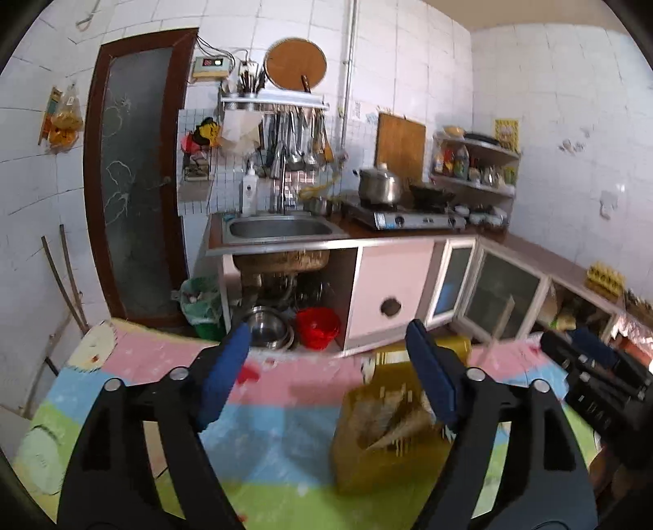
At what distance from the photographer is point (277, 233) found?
3.460ft

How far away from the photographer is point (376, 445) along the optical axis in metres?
0.151

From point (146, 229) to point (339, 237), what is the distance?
1.109 meters

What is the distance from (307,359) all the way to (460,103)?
234.8 cm

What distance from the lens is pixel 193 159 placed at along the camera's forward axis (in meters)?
1.014

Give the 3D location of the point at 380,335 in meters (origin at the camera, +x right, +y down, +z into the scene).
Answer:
(0.316, 0.447, 1.422)

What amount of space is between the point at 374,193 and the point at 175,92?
1233 mm

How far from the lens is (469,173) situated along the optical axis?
165.3 centimetres

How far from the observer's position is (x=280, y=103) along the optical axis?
1.140m

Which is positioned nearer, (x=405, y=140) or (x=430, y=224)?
(x=430, y=224)

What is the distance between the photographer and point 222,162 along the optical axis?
1.216 meters

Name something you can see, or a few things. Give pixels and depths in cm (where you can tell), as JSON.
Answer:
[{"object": "wall rack", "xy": [277, 100], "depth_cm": 113.0}, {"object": "red bucket", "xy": [318, 326], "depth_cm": 129.8}, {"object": "dark door", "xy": [135, 175], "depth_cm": 104.5}, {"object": "pot", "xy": [379, 186], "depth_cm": 122.1}, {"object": "yellow utensil holder", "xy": [391, 428]}, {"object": "steel sink", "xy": [282, 228], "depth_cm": 113.1}]

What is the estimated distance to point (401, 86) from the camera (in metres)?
1.428

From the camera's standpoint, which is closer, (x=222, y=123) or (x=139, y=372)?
(x=139, y=372)

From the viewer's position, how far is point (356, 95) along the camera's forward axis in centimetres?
134.2

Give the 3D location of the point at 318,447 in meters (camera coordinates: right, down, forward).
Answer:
(-0.010, 0.229, 0.244)

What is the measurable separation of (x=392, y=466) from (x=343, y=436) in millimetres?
54

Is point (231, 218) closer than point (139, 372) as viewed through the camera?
No
